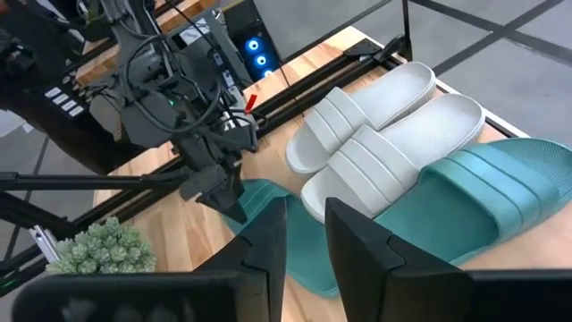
Operator: If the photo were rotated 180 degrees, would the teal-green rubber slide sandal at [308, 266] be to the right or left of the teal slide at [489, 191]?
Robot: right
Operator: To touch the teal-green rubber slide sandal and then the teal slide, should the gripper travel to the left or right?
Robot: right
Operator: Using the usual image convention with the origin at the top-left corner, which has a smaller row index: the teal slide or the teal-green rubber slide sandal?
Robot: the teal slide
